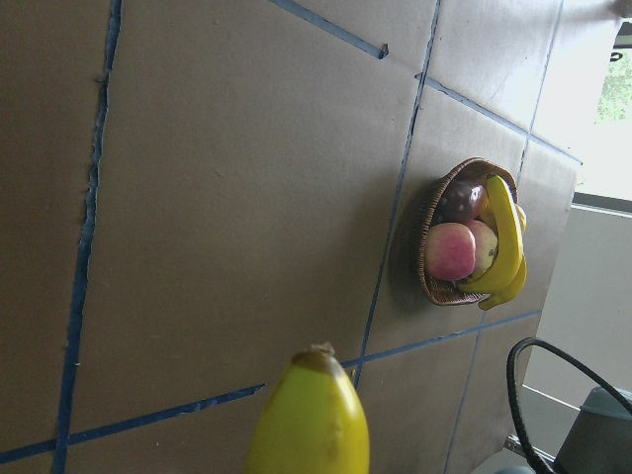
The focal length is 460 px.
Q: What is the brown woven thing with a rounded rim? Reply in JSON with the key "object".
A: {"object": "wicker basket"}
Q: the depth at the basket at x=440, y=181 (cm)? A rough figure will do. Use a full sentence.
A: Relative to the camera, the basket at x=440, y=181 sits at a depth of 64cm.
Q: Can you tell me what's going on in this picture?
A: A wicker basket of assorted fruit sits on a brown surface marked with blue lines, with a yellow banana-like tip close to the camera and a black cable off to the side.
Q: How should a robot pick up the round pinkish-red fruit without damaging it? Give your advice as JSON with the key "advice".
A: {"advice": "Close the gripper gently around its sides and lift it straight up, taking care not to squeeze hard or snag the neighbouring fruit."}
